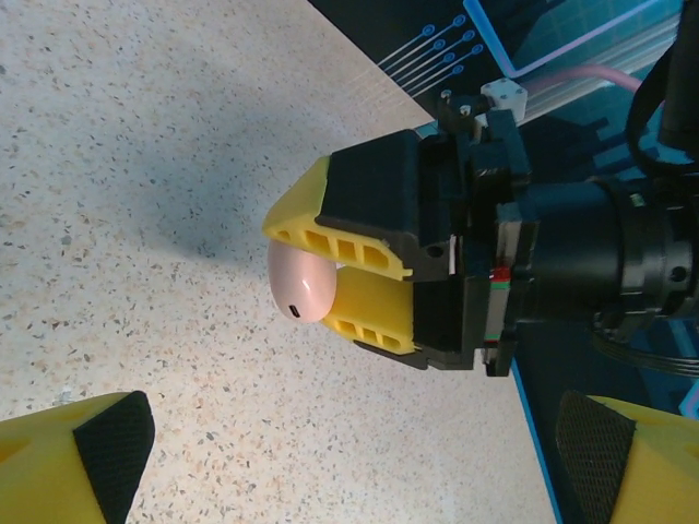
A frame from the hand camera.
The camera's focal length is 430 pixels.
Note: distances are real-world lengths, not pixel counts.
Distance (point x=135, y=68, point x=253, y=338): 18.1 cm
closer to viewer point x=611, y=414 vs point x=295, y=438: point x=611, y=414
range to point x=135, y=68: 25.7 cm
